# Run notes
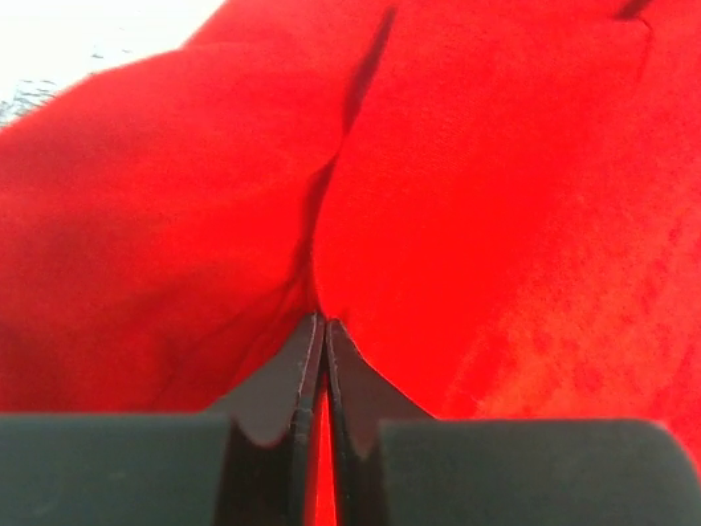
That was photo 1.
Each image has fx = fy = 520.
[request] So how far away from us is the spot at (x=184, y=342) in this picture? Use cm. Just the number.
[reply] 14.2
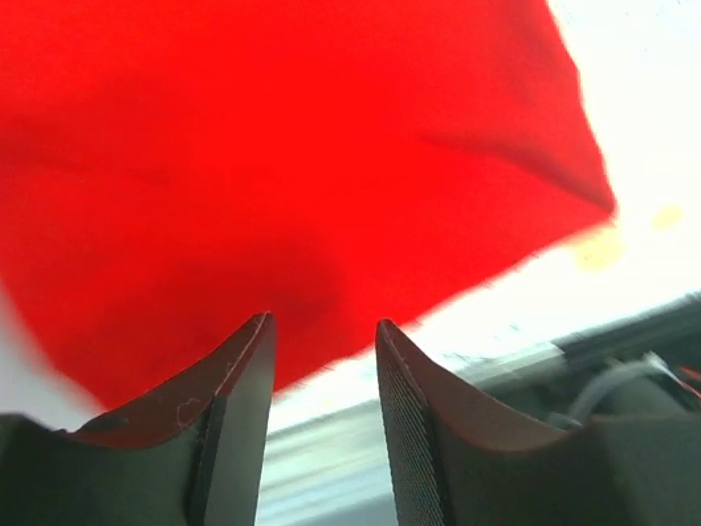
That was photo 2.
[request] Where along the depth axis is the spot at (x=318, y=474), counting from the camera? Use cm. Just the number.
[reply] 38.6
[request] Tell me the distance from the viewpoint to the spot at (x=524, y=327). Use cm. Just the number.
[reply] 33.5
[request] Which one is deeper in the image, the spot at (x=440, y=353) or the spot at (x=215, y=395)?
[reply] spot at (x=440, y=353)
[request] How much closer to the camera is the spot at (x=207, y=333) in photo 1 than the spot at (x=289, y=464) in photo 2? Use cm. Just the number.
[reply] 23.3
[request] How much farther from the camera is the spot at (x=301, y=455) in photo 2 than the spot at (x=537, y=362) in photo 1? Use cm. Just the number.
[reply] 17.0
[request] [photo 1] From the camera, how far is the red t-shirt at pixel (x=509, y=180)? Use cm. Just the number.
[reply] 16.8
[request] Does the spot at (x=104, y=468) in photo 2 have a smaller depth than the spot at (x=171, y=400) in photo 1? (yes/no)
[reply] yes
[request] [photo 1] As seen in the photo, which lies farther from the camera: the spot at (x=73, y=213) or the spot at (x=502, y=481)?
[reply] spot at (x=73, y=213)
